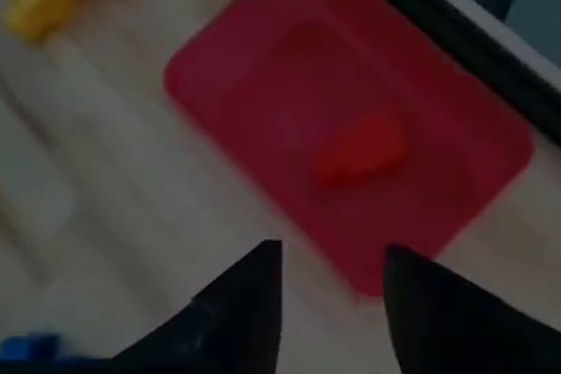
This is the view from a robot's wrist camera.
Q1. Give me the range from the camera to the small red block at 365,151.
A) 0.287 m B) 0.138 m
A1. A

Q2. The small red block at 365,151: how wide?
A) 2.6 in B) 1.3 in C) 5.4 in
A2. B

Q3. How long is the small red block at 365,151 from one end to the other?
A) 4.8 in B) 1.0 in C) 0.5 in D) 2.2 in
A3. D

